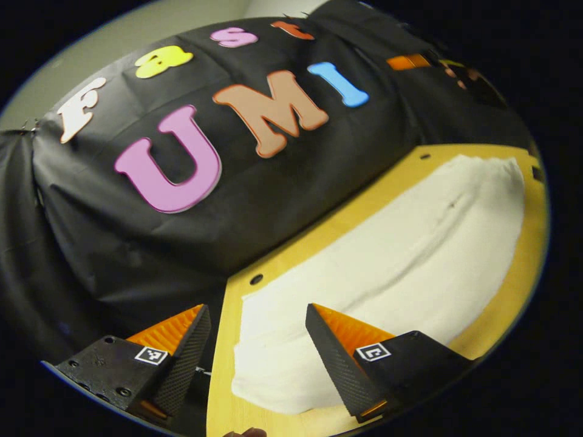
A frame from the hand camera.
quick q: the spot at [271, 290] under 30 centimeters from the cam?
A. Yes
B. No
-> B
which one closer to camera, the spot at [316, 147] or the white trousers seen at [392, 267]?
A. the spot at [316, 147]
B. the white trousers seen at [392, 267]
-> B
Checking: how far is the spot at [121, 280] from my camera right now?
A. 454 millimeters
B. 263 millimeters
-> A
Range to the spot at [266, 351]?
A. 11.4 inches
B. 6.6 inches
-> A
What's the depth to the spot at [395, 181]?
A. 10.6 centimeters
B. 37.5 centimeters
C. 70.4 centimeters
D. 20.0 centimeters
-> C
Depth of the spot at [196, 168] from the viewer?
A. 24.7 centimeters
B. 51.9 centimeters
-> B
